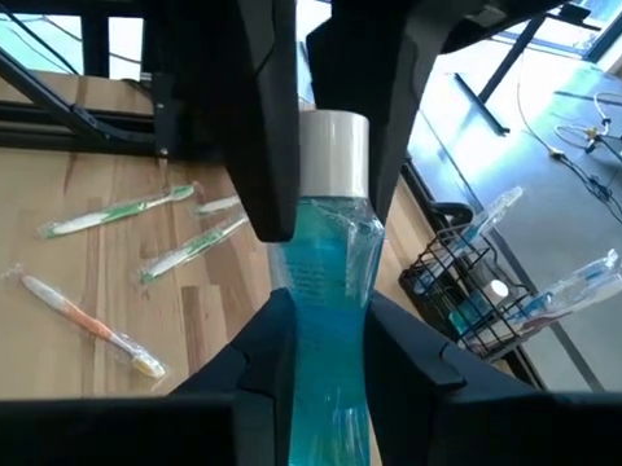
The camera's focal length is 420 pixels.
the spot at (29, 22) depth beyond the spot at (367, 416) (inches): 24.5
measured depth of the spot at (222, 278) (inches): 19.9
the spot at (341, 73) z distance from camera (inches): 4.9
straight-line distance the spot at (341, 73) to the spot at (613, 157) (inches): 161.8
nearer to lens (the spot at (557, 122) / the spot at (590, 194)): spot at (590, 194)
